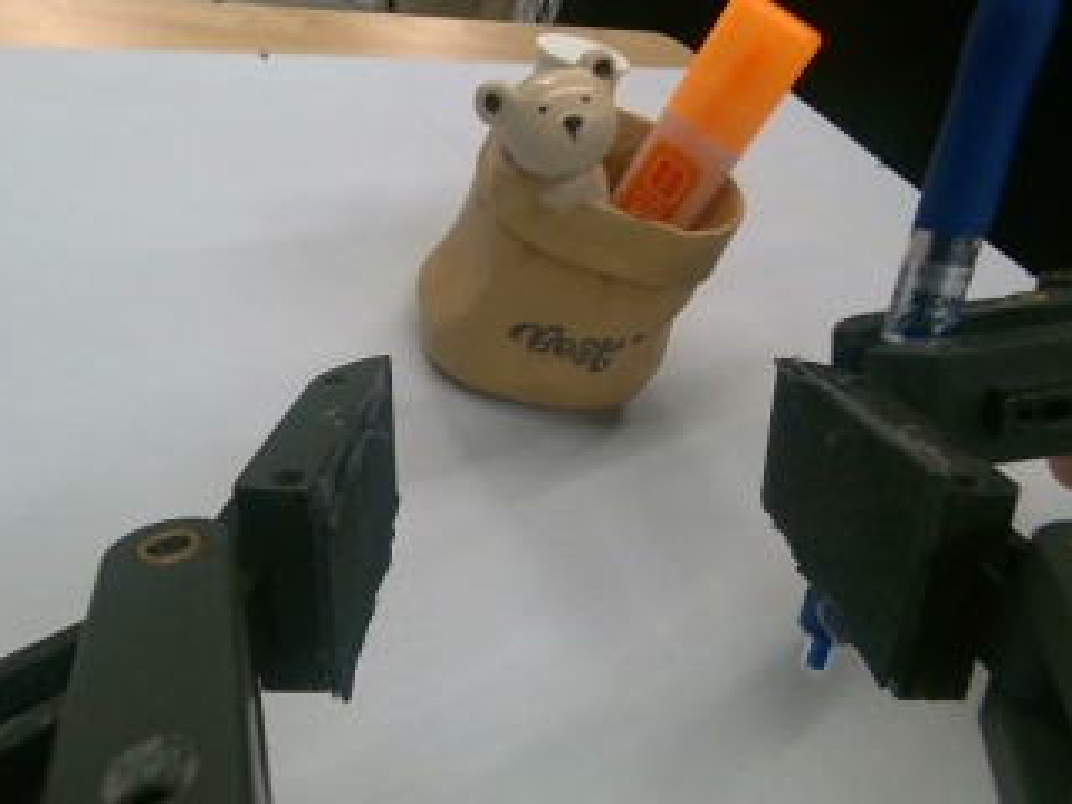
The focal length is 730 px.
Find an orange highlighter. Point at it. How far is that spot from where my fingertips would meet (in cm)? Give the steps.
Where the fingertips would meet: pixel (574, 415), depth ~ 11.2 cm
Orange highlighter: pixel (711, 102), depth ~ 20.3 cm
Ahead = object depth - fingertip depth = 20.3 - 11.2 = 9.1 cm
Right of the fingertips ~ 4.7 cm
Down from the fingertips ~ -8.6 cm
Straight-line distance = sqrt(ahead**2 + right**2 + down**2) = sqrt(9.1**2 + 4.7**2 + (-8.6)**2) = 13.4 cm
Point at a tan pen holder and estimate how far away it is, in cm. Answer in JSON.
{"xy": [561, 303], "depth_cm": 20.5}
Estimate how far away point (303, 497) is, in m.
0.070
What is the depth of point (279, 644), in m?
0.075
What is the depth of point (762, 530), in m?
0.236
